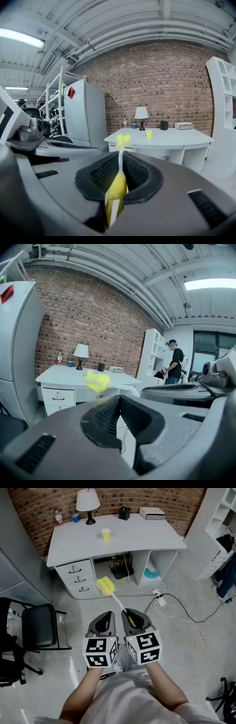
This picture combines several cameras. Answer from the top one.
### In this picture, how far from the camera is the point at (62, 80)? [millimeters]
1173 mm

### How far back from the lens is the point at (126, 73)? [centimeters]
118 cm

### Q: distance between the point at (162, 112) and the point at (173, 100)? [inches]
11 in

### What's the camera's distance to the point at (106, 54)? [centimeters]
130 cm

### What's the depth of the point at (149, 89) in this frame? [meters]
1.06 m

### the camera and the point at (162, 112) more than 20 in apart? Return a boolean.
True

